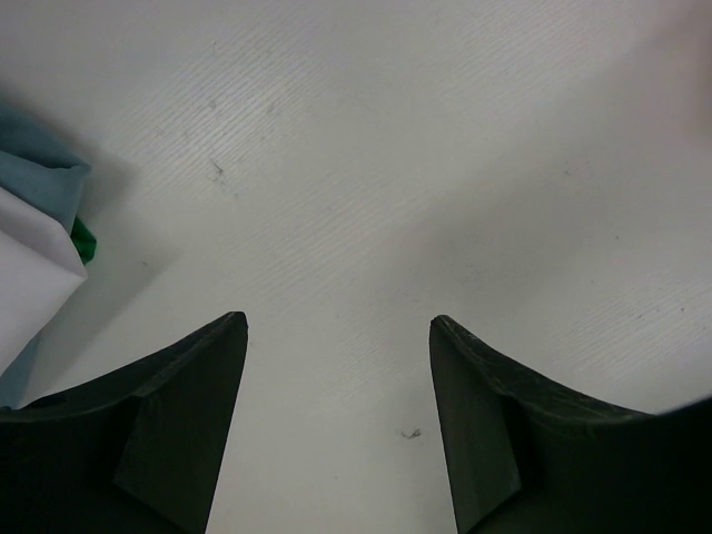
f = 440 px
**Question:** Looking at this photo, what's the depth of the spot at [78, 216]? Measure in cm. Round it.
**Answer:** Approx. 33 centimetres.

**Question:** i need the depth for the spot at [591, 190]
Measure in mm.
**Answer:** Approx. 334 millimetres.

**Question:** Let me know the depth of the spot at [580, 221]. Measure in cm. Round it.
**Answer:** Approx. 34 centimetres.

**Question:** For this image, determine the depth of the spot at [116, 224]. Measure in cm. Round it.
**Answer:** Approx. 34 centimetres.

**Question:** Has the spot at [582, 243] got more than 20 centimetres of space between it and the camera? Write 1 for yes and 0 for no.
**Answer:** 1

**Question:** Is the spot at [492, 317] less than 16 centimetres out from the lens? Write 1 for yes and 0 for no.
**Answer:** 0

